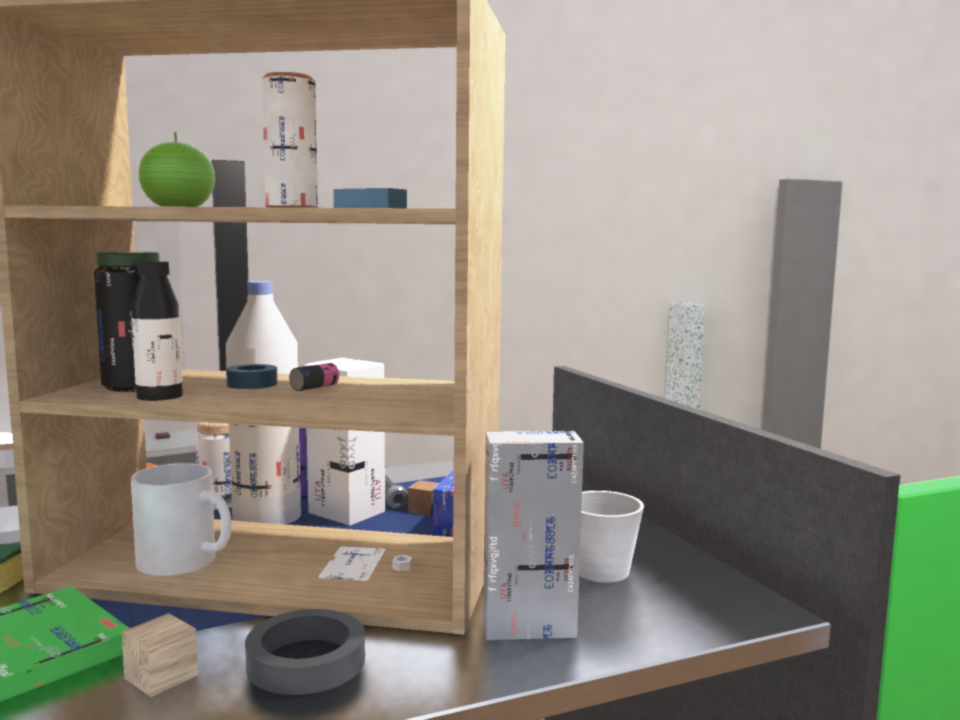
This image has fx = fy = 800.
### I'd like the distance from the camera to the cube at [421, 498]. I need it in cm.
107.1 cm

### I'd like the distance from the camera to the nut at [402, 563]. I need it in cm.
86.4 cm

### I'd like the distance from the camera to the card at [352, 563]. I need it in cm.
88.3 cm

### I'd like the distance from the camera to the spot at [942, 325]. I need it in cm.
361.2 cm

### I'd like the distance from the camera to the spot at [97, 166]. I need it in cm.
90.2 cm

